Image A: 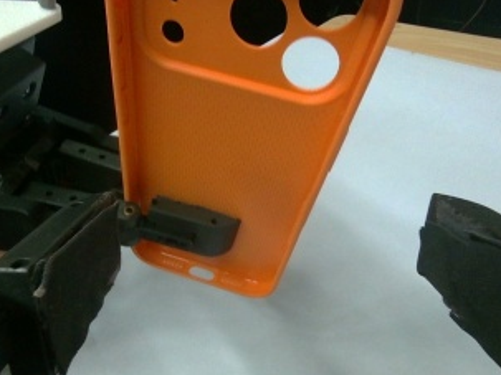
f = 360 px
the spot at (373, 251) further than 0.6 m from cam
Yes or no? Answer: no
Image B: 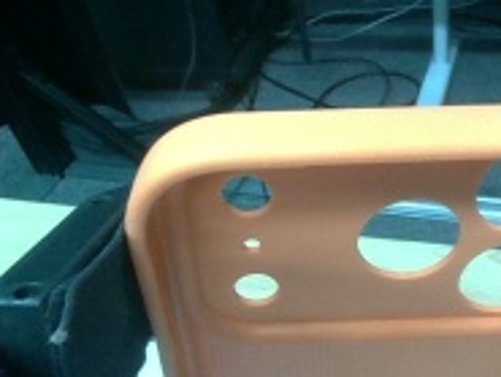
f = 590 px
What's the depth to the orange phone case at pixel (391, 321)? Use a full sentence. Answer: Seen from the camera, the orange phone case at pixel (391, 321) lies at a depth of 0.091 m.
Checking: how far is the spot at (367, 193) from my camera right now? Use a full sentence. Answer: The distance from the camera to the spot at (367, 193) is 0.081 m.
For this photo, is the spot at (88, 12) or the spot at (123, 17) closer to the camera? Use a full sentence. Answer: The nearer to the camera, of the spot at (88, 12) and the spot at (123, 17), is the spot at (88, 12).
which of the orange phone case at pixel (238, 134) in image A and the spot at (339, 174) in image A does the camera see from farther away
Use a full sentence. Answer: Between the spot at (339, 174) in image A and the orange phone case at pixel (238, 134) in image A, the one that lies farther from the camera is the spot at (339, 174) in image A.
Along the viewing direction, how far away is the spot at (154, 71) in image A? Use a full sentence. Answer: Along the camera's viewing axis, the spot at (154, 71) in image A is 0.121 m out.
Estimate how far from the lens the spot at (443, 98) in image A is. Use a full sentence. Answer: From where the picture was taken, the spot at (443, 98) in image A is about 0.357 m away.
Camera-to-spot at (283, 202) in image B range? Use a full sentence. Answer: The picture puts the spot at (283, 202) in image B at a depth of 0.083 m.
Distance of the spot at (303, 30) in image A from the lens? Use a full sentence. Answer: In camera coordinates, the spot at (303, 30) in image A has a depth of 0.105 m.
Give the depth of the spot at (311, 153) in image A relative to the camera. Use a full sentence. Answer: The distance from the camera to the spot at (311, 153) in image A is 0.128 m.
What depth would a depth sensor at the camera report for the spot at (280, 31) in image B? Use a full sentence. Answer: The camera sees the spot at (280, 31) in image B at a depth of 1.939 m.
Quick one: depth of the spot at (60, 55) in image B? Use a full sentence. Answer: Along the camera's viewing axis, the spot at (60, 55) in image B is 1.462 m out.
